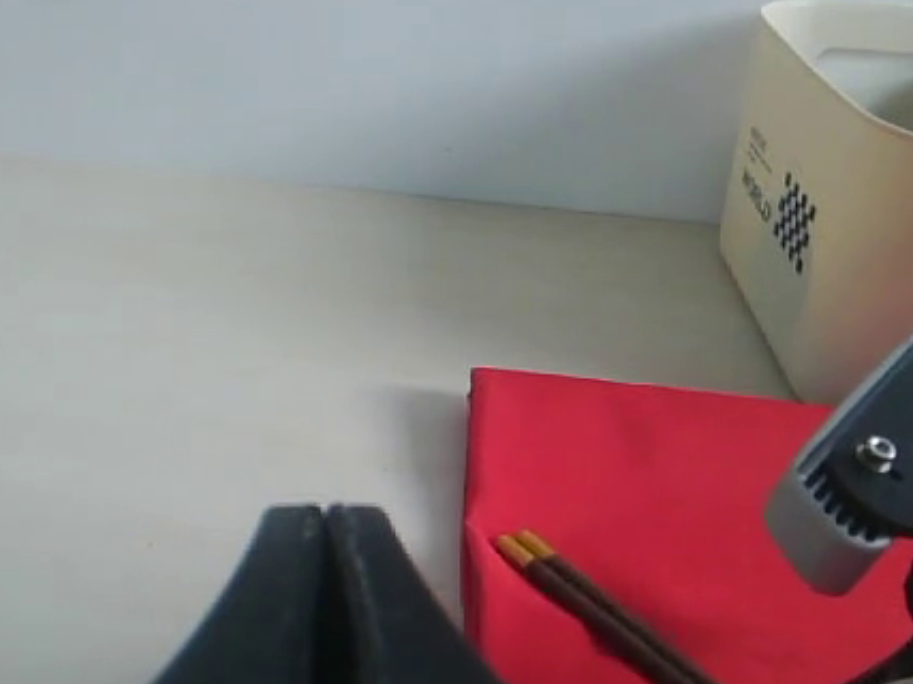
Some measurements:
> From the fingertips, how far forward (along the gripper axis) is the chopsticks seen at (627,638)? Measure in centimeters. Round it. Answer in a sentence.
The axial distance from the jaws to the chopsticks seen at (627,638) is 19 cm.
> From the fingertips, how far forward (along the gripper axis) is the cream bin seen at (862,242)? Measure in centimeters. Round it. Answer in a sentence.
The axial distance from the jaws to the cream bin seen at (862,242) is 32 cm.
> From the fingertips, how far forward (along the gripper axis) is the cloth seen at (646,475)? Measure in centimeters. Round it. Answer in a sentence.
The axial distance from the jaws to the cloth seen at (646,475) is 27 cm.
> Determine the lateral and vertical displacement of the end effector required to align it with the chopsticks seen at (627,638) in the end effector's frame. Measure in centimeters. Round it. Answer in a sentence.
The alignment correction needed for the chopsticks seen at (627,638) in the gripper's own frame is 10 cm right and 15 cm down.
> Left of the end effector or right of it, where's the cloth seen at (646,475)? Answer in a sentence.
Relative to my fingers, the cloth seen at (646,475) is on my right.
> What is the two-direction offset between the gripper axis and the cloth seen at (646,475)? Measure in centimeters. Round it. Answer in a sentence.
The in-plane displacement from the gripper axis to the cloth seen at (646,475) amounts to 13 cm right and 14 cm down.
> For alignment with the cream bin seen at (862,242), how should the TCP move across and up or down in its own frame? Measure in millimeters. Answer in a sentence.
In the gripper frame, pointing the fingers straight at the cream bin seen at (862,242) calls for a shift of 221 mm right and 59 mm down.
